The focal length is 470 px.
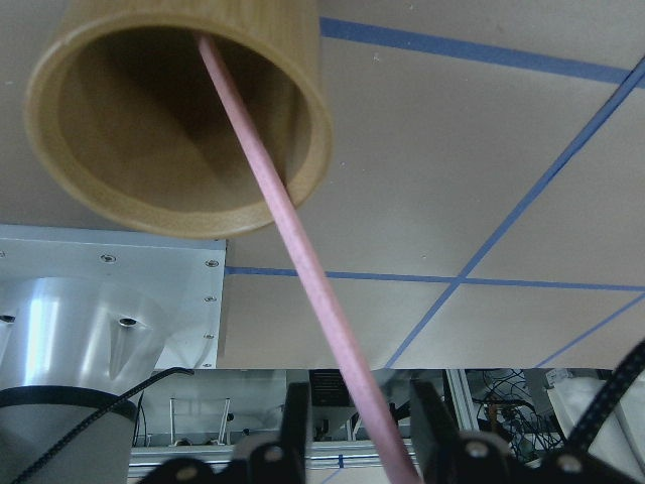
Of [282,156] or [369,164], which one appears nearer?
[282,156]

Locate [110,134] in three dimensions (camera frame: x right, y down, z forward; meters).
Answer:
(-0.070, -0.035, 0.154)

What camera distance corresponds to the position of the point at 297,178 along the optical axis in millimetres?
149

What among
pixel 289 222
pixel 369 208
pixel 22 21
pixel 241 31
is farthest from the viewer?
pixel 369 208

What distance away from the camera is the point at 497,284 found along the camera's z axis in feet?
1.570

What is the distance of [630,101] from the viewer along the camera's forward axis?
0.294 meters

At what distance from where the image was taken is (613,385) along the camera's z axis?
14.6 cm

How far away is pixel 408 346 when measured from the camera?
0.595 meters

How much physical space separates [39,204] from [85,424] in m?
0.167

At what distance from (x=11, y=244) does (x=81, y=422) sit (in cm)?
14.3

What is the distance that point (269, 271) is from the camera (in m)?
0.425

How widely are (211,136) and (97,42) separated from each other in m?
0.050

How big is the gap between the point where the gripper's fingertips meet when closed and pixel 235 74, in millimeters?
130

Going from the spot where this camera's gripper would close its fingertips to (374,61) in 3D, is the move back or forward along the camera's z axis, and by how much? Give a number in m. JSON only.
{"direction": "forward", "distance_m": 0.096}

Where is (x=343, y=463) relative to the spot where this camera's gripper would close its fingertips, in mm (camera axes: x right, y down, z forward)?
(32, 470, 958)

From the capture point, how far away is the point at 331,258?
41.5 centimetres

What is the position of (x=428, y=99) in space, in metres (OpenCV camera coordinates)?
(0.062, -0.085, 0.281)

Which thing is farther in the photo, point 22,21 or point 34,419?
point 34,419

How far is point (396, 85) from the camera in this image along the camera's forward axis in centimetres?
27.1

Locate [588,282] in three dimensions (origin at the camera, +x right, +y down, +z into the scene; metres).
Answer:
(0.277, 0.043, 0.492)

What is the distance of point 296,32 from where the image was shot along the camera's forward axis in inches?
4.86

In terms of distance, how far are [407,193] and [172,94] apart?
20.6 centimetres

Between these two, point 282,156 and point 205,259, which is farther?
point 205,259

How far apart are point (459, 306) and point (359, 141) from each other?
276 mm

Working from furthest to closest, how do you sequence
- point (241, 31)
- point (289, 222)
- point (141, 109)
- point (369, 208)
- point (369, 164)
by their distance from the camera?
1. point (369, 208)
2. point (369, 164)
3. point (141, 109)
4. point (289, 222)
5. point (241, 31)

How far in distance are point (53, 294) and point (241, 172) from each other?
0.293 m

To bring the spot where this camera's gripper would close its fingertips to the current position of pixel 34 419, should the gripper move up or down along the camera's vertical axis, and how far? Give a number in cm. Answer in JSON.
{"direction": "down", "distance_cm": 7.2}
